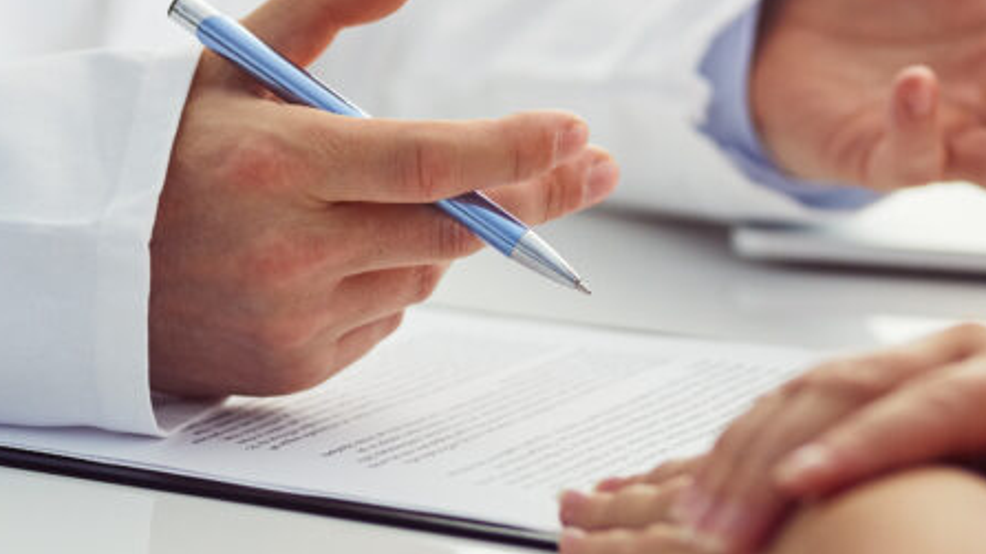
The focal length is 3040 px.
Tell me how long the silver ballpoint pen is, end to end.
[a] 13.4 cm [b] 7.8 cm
[a] 13.4 cm
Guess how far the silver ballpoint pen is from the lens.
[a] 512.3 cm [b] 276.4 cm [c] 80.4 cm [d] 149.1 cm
[c] 80.4 cm
